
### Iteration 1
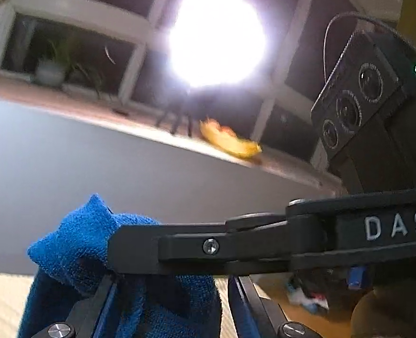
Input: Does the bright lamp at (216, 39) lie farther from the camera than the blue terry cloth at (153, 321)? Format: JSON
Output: {"result": true}
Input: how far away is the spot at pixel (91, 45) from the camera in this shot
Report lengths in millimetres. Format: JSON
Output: {"result_mm": 1200}
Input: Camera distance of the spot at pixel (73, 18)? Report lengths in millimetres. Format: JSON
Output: {"result_mm": 1111}

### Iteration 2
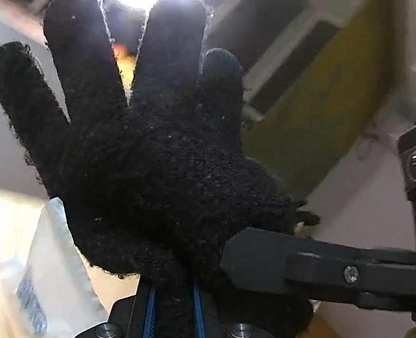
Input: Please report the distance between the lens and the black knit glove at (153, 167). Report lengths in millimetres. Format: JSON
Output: {"result_mm": 108}
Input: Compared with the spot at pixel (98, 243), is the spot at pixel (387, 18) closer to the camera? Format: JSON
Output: {"result": false}
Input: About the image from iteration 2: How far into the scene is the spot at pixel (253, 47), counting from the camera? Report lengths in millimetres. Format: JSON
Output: {"result_mm": 2033}
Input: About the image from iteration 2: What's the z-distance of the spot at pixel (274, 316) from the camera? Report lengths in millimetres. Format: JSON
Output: {"result_mm": 102}
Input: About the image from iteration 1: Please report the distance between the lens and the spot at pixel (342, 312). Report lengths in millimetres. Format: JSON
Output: {"result_mm": 1062}
